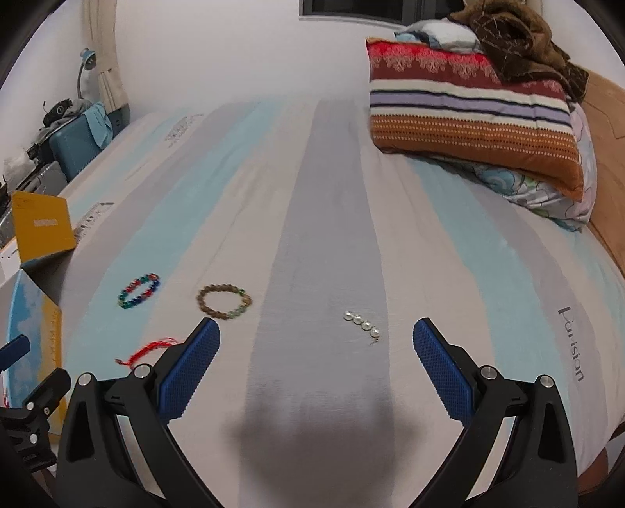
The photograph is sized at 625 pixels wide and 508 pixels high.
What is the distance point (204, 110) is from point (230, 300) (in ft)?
3.191

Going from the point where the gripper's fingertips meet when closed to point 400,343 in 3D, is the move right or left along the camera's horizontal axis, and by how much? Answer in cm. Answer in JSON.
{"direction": "right", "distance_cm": 9.1}

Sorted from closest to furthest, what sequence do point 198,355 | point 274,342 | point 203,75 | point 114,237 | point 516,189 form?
point 198,355 < point 274,342 < point 114,237 < point 516,189 < point 203,75

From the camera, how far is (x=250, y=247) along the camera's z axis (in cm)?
34.7

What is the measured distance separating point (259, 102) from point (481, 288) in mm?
1030

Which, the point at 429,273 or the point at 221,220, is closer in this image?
the point at 429,273

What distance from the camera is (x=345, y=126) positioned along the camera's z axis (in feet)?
2.354

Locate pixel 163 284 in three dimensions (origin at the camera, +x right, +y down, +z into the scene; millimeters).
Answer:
(-222, 43, 289)

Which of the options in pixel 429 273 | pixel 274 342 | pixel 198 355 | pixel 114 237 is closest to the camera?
pixel 198 355

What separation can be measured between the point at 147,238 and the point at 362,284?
0.379 metres

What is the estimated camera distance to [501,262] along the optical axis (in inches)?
13.27

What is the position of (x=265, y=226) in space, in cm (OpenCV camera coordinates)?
(-8.9, -4.6, 38.6)

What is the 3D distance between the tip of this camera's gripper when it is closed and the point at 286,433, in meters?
0.146

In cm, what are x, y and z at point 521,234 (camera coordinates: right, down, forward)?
(45.8, -4.6, 40.0)

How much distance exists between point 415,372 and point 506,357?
5.45 inches

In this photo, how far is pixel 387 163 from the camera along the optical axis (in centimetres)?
57.7

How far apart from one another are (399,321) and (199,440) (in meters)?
0.260

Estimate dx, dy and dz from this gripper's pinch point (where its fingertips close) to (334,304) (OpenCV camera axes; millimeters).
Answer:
(18, 24, 155)

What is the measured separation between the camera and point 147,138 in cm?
71.3

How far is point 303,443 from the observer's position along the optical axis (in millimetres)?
175

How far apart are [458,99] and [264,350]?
0.701 metres

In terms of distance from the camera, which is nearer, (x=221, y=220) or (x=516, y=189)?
(x=221, y=220)

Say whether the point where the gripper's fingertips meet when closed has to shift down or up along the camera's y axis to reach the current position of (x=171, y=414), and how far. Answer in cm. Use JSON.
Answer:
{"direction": "down", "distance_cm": 1.6}

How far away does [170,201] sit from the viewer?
0.438 m

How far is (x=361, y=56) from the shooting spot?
2.448ft

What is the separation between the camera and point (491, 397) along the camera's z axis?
0.050 metres
